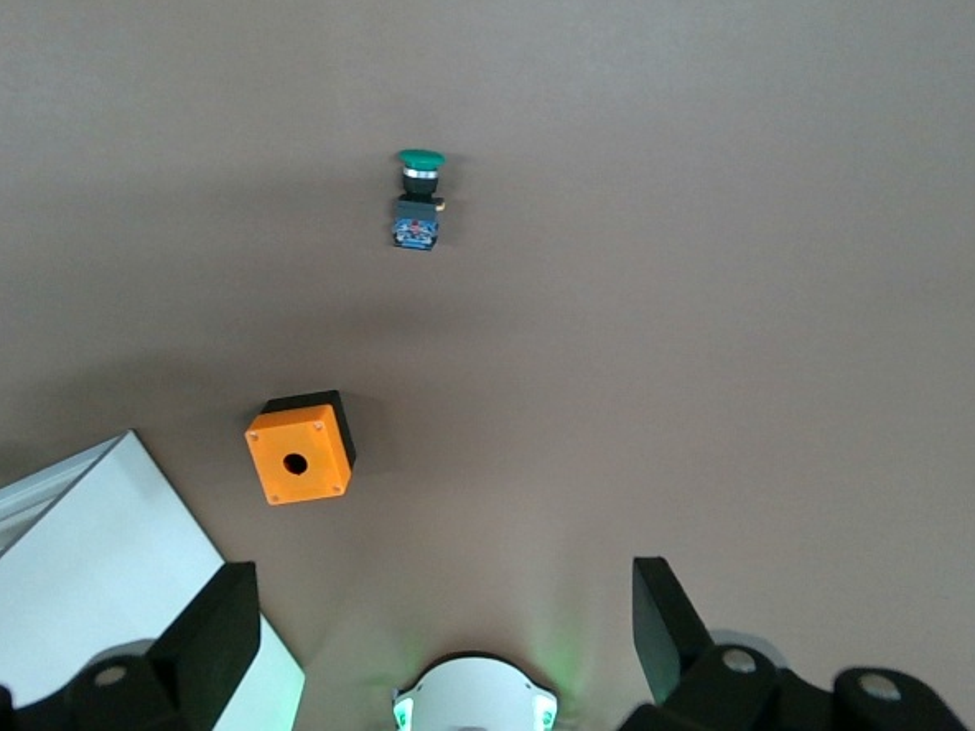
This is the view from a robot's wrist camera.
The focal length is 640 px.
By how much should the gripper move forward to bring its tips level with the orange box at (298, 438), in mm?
390 millimeters
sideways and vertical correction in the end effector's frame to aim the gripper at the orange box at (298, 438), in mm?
left 151 millimeters, down 74 millimeters
